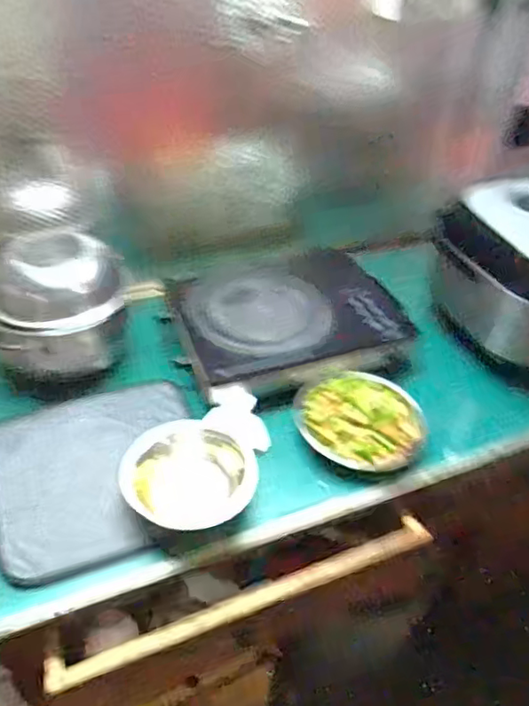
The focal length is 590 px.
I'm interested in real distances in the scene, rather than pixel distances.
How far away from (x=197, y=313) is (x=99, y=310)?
0.168 meters

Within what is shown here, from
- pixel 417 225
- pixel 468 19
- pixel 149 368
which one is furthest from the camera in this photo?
pixel 417 225

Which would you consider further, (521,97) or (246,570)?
(521,97)

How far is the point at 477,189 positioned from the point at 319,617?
39.97 inches

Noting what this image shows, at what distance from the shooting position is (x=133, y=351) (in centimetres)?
104.5

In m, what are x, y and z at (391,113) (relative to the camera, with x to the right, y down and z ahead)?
(0.308, -0.578, 1.380)

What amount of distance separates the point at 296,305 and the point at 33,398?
0.471m

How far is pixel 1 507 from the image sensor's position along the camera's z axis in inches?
32.30

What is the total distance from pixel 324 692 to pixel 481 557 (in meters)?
0.469

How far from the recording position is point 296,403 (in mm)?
942

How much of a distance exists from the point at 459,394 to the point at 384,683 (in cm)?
69.5

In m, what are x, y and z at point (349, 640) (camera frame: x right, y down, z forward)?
(0.198, 0.667, 1.383)

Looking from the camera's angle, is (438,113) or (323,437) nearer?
(323,437)

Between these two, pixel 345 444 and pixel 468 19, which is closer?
pixel 345 444

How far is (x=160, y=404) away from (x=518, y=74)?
1091mm

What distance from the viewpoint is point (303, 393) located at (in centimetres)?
95.5

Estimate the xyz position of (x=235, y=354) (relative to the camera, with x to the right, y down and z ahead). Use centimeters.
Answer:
(-4.7, 0.2, 97.8)

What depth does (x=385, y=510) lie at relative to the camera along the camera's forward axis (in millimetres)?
953

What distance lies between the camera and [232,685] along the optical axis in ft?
4.284

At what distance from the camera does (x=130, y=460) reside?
78.6cm

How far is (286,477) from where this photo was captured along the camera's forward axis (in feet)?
2.846

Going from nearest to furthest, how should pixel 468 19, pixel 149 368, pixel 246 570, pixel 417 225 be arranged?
pixel 246 570 < pixel 149 368 < pixel 468 19 < pixel 417 225

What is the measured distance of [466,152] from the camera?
1.361 metres
